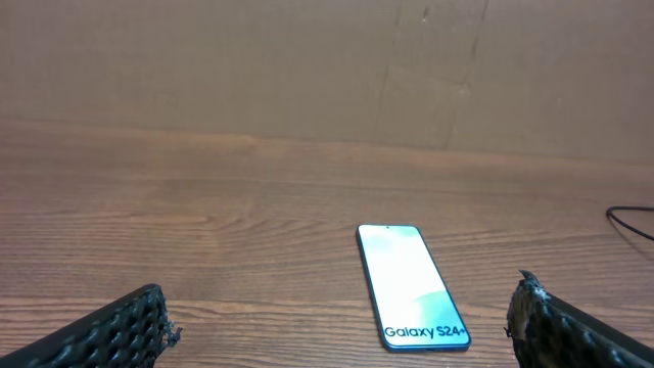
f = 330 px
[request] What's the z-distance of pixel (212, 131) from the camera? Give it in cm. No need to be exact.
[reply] Approx. 59 cm
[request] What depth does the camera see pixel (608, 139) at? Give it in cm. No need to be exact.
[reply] Approx. 67 cm
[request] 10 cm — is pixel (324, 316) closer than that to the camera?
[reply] No
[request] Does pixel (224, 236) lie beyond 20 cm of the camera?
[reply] Yes
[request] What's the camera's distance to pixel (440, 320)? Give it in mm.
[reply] Approx. 289 mm
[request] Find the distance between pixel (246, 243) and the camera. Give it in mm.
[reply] Approx. 357 mm
